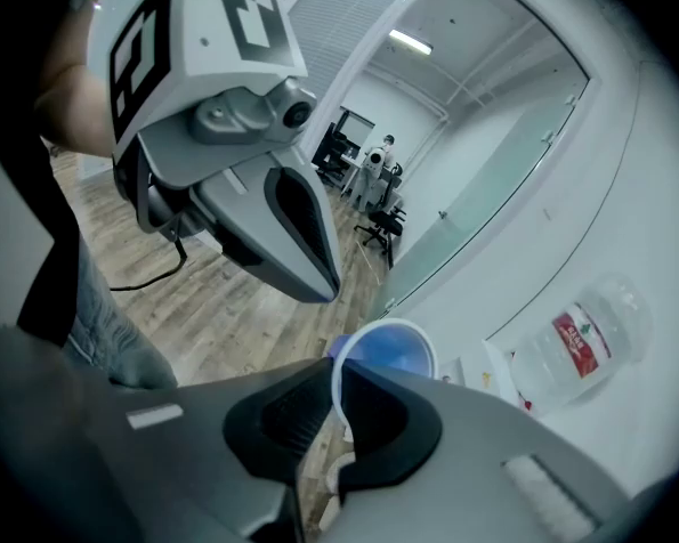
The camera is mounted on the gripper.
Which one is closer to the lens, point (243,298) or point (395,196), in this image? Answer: point (243,298)
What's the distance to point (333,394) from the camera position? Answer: approx. 0.101 m
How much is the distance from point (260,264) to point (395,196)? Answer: approx. 4.053 m
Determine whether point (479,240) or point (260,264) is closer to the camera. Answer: point (260,264)
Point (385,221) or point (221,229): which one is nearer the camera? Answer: point (221,229)
